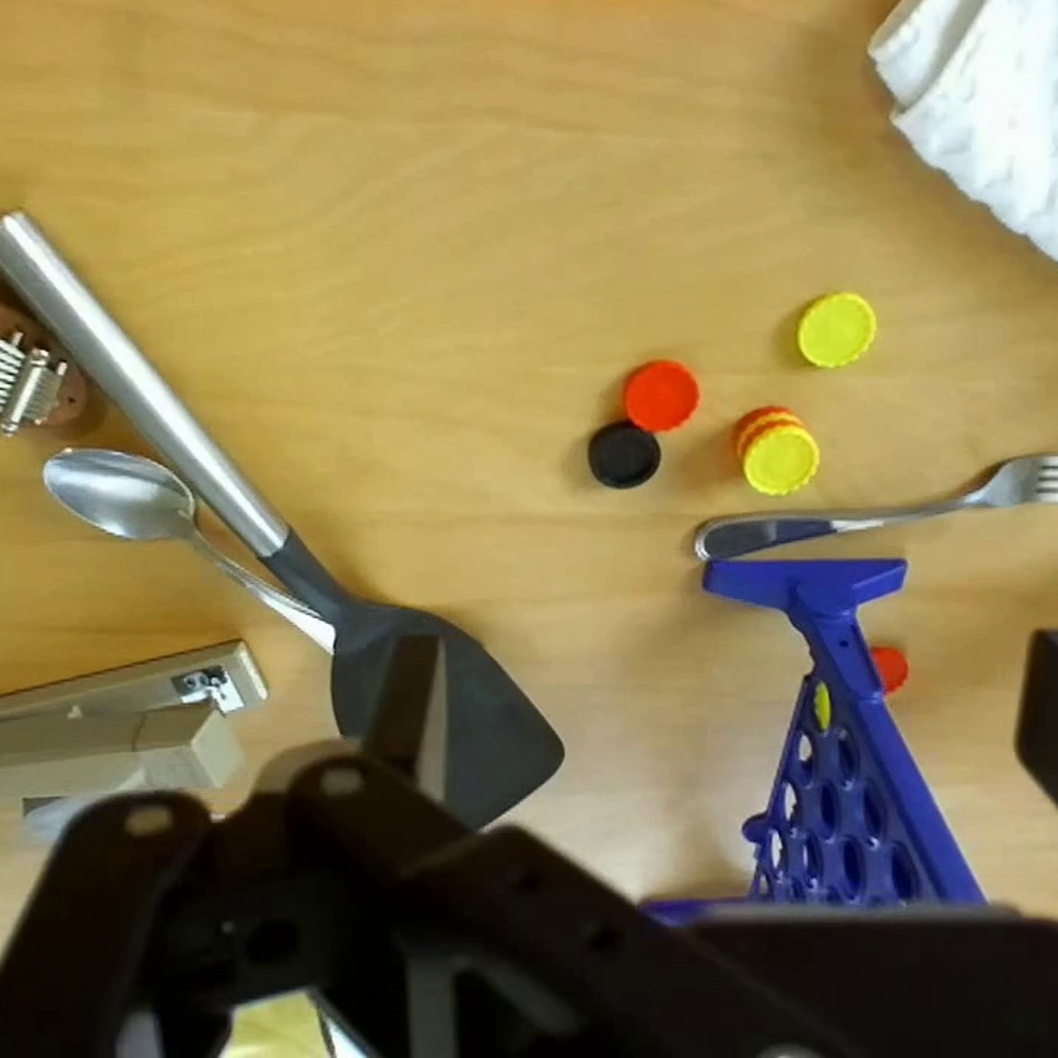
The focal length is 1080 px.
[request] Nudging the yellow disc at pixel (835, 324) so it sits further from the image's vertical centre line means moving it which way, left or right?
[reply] Right
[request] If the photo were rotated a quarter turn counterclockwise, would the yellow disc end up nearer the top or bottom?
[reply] Top
